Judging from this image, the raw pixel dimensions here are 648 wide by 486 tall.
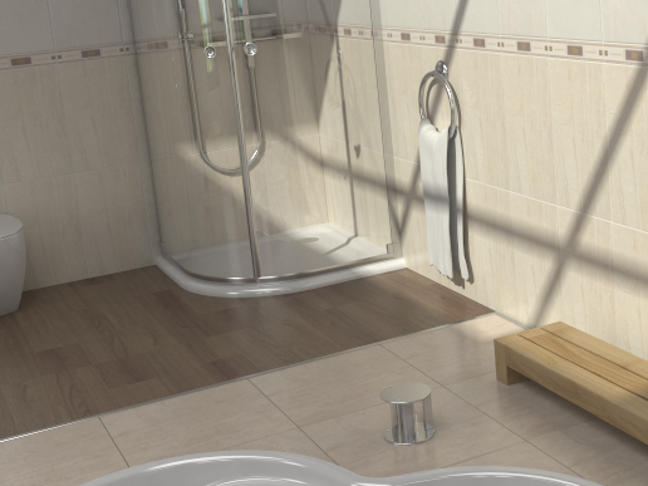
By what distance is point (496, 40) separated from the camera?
3.87 meters

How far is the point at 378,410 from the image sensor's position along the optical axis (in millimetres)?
3507

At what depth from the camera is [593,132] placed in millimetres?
3431

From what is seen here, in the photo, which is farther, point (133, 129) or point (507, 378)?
point (133, 129)

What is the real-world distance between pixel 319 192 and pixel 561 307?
4.43ft

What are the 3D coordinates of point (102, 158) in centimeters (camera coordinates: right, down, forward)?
(-102, -39, 528)

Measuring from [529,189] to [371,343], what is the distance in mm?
809

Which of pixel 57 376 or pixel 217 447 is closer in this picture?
pixel 217 447

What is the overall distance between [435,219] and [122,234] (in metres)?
1.67

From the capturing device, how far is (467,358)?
3833 millimetres

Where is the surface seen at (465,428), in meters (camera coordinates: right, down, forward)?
(0.42, 0.55, 3.30)

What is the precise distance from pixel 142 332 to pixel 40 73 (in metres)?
1.37

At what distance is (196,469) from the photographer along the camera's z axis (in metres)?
3.29

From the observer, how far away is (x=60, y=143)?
5.19 meters

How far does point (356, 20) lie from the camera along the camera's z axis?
15.3 ft

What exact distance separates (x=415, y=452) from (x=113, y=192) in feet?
8.55

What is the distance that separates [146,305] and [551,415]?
2.11 metres

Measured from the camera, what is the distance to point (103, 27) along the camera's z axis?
203 inches

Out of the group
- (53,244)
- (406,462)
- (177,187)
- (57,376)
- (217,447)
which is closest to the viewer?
(406,462)

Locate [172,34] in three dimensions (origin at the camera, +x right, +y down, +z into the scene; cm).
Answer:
(-63, -87, 468)

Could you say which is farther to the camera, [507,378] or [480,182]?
[480,182]

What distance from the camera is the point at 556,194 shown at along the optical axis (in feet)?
12.1

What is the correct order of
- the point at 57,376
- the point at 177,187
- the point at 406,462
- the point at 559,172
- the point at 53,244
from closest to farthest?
the point at 406,462 < the point at 559,172 < the point at 57,376 < the point at 177,187 < the point at 53,244
